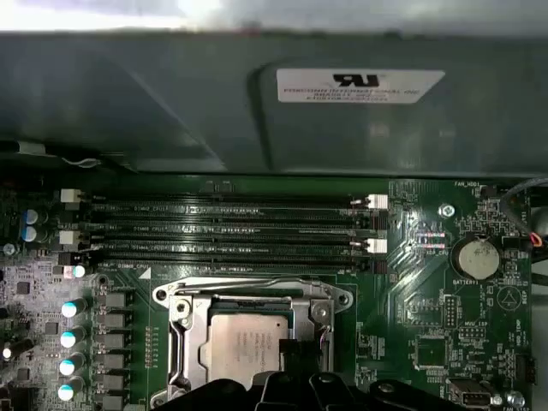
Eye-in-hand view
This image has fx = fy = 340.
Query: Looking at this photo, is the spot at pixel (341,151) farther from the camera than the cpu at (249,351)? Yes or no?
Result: no
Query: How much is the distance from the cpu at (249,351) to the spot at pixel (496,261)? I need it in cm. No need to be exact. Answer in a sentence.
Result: The vector from the cpu at (249,351) to the spot at pixel (496,261) has a length of 13 cm.
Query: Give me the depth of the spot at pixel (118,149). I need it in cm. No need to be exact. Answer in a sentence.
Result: The scene depth at the spot at pixel (118,149) is 14 cm.
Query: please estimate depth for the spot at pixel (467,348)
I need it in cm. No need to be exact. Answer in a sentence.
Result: The distance between the lens and the spot at pixel (467,348) is 17 cm.
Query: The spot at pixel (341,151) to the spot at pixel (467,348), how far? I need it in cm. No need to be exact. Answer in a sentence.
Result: The vector from the spot at pixel (341,151) to the spot at pixel (467,348) has a length of 13 cm.
